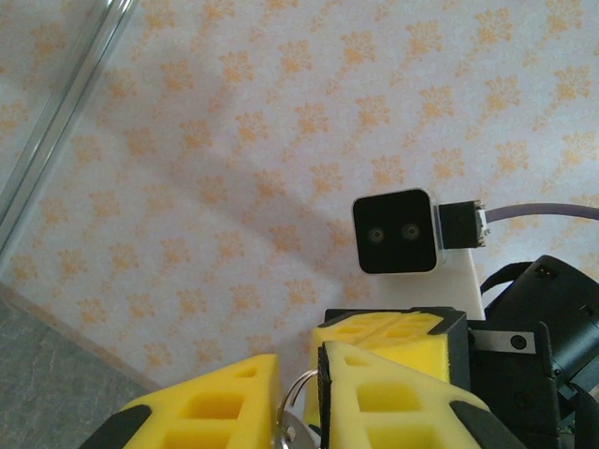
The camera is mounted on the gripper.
Which one is less deep in the scene, the spot at (33, 80) or the spot at (107, 335)? Tell me briefly. -> The spot at (33, 80), by the look of it.
Which of the two, the spot at (357, 379) or the spot at (290, 348), is further from the camera? Tell me briefly. -> The spot at (290, 348) is deeper.
What's the camera depth reading for the spot at (270, 206) (cm)? Tell me briefly. -> Roughly 60.1 centimeters.
I want to know how far the spot at (341, 409) is from the camera. [cm] Tell me briefly. -> Roughly 6.2 centimeters.
For the log: distance between the spot at (33, 80) and the spot at (179, 105) (cm)? Tell me briefly. -> Close to 20.0 centimeters.
From the camera, how far is the spot at (179, 105) (cm)? Tell me briefly. -> 58.2 centimeters.
Based on this photo, what's the distance between the spot at (357, 379) and the spot at (270, 206) (cm)? Tell me briefly. -> Straight line: 53.5 centimeters.
